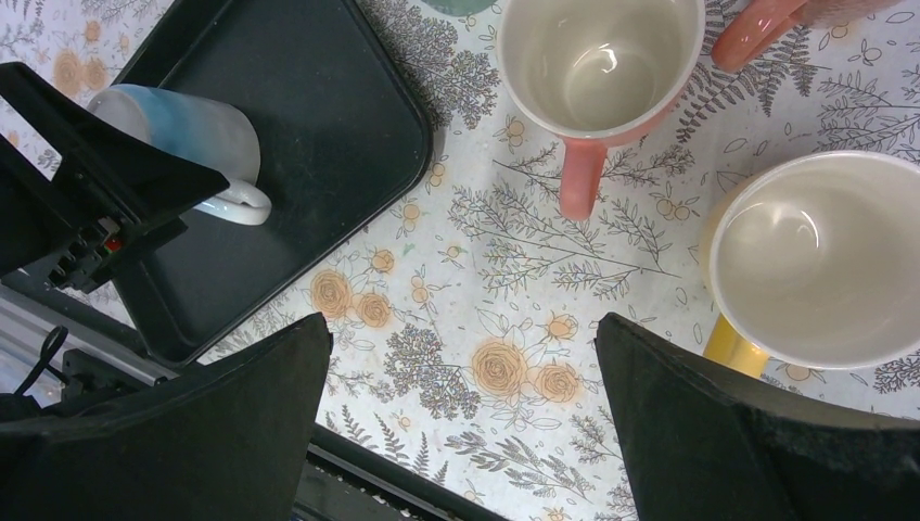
Q1. If a sideways scanning beam hits the pink mug near <597, 65> after the yellow mug near <814, 261>, is it travelling toward the left or right?
A1. Left

Q2. If you average the pixel positions of the yellow mug near <814, 261> and the pink mug near <597, 65>, is the result to the left or right of the pink mug near <597, 65>?
A2. Right

